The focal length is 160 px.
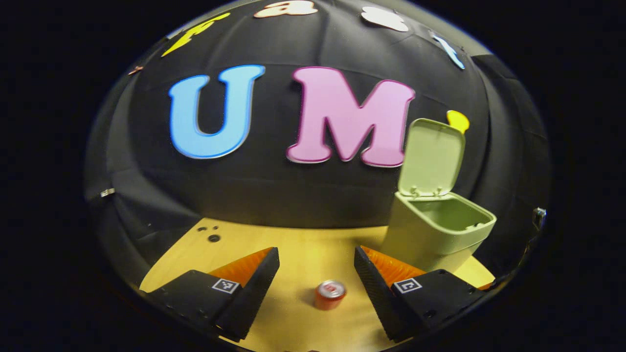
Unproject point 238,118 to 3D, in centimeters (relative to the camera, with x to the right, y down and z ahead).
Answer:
(-20.3, -19.3, 36.2)

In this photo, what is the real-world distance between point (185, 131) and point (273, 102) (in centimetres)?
31.0

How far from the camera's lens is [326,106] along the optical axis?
14.34 inches

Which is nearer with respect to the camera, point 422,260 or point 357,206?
point 422,260

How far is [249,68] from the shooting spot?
30.1 cm

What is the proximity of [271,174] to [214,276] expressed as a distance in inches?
15.40

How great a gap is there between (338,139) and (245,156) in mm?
266

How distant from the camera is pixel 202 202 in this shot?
19.46 inches

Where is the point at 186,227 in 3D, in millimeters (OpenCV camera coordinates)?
(-592, 248, 523)

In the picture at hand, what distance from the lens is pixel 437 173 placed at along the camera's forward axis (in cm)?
28.6

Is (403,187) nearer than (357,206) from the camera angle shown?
Yes

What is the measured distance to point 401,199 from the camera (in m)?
0.266

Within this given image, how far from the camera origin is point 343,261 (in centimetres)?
42.3

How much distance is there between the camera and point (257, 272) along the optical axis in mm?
94

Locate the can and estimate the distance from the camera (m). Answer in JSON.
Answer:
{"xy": [330, 294], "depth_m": 0.210}

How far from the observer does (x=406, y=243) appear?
227mm

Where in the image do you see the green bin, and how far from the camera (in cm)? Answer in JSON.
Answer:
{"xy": [430, 235], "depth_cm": 16.0}

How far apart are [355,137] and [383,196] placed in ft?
0.795

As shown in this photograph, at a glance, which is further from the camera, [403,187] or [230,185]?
[230,185]

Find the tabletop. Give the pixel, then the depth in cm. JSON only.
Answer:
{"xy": [293, 244], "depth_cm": 50.1}
